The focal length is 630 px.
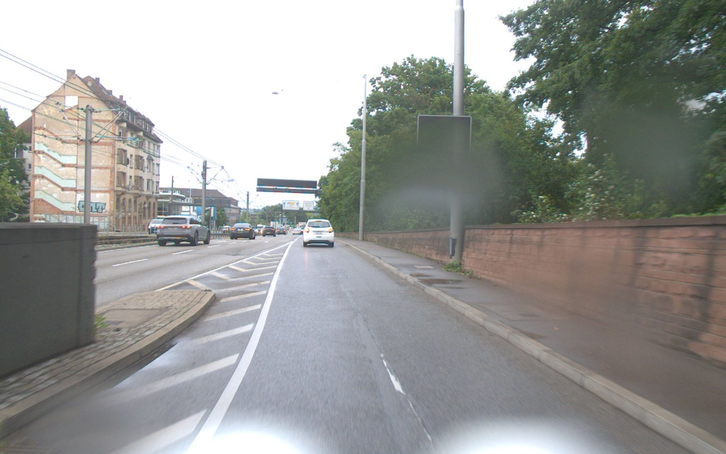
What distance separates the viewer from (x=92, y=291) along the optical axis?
6.98 m

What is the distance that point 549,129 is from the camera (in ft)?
88.0

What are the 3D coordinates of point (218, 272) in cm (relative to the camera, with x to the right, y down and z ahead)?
(-393, 119, 1721)

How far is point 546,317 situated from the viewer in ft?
30.1

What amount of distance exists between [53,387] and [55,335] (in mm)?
988

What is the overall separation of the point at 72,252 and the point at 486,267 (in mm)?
10447

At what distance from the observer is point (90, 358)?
20.6 ft

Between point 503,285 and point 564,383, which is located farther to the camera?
point 503,285

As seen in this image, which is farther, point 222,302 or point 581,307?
point 222,302

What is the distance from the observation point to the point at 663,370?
5.97 m

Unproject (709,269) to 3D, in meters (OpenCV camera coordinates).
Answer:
(3.68, 0.43, 6.63)

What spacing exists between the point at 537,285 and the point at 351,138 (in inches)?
2279

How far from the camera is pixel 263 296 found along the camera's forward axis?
1236cm

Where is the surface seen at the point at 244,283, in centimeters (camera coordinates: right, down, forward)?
(-280, 126, 1491)

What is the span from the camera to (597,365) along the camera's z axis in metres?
6.19

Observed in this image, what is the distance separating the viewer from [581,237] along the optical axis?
990 cm

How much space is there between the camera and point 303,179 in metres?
79.9

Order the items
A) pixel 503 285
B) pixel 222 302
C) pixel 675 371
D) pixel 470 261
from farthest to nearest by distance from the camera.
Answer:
pixel 470 261
pixel 503 285
pixel 222 302
pixel 675 371

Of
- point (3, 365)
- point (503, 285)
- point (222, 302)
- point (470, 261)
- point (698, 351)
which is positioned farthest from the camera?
point (470, 261)

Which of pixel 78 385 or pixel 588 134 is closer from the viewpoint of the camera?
pixel 78 385

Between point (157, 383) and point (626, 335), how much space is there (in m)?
5.54

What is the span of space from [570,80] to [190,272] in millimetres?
12407

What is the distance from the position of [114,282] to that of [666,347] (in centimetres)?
1196
